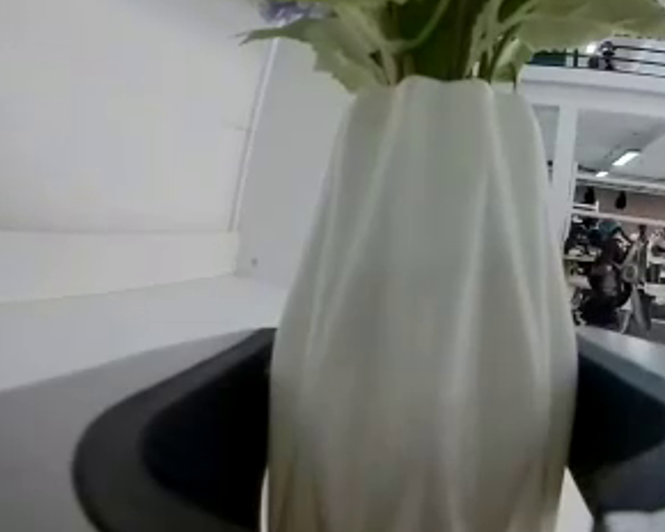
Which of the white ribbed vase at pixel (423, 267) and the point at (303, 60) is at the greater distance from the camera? the point at (303, 60)
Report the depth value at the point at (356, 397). approx. 85 millimeters
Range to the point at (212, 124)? approx. 564 millimeters
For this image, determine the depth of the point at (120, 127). approx. 436 millimeters
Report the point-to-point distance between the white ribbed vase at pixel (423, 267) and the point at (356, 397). approx. 35 millimeters
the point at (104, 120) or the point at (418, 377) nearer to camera the point at (418, 377)
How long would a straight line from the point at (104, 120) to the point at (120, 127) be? approx. 26 millimeters
